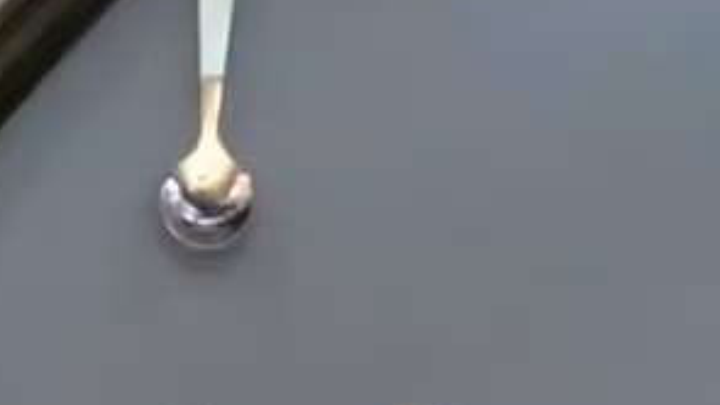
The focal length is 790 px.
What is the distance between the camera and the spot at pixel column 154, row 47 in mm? 278
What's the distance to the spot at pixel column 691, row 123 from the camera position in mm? 295
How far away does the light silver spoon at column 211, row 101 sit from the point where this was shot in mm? 265
